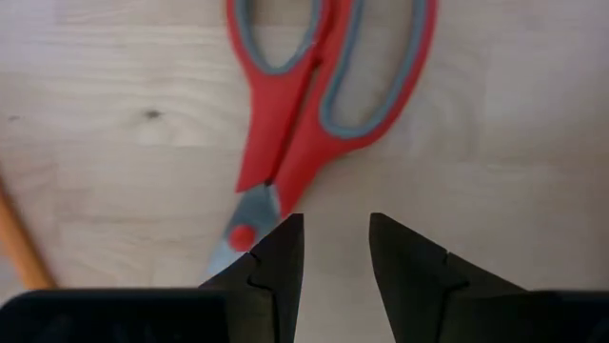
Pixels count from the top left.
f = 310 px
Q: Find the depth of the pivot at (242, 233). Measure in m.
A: 0.123 m
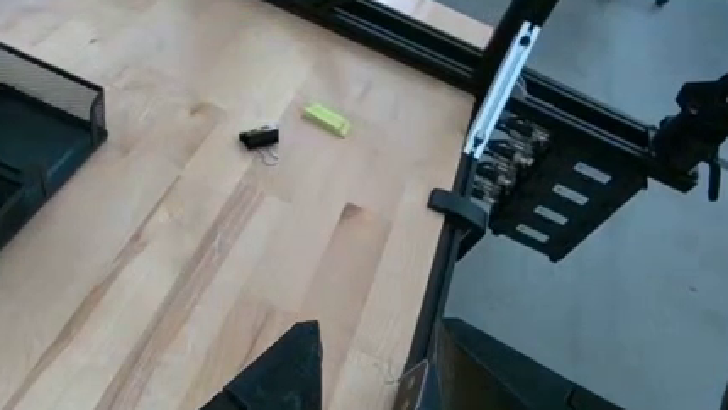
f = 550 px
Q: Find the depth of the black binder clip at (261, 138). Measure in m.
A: 0.512 m
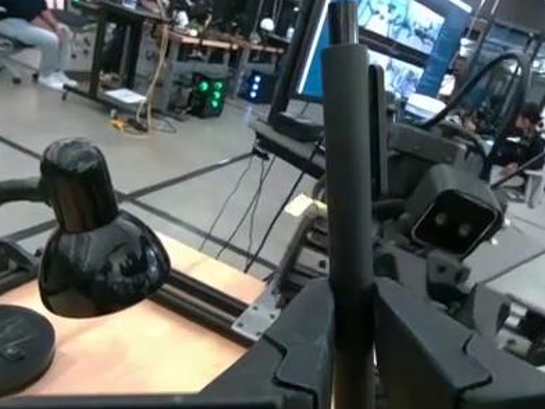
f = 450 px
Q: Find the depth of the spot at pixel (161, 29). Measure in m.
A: 4.381 m
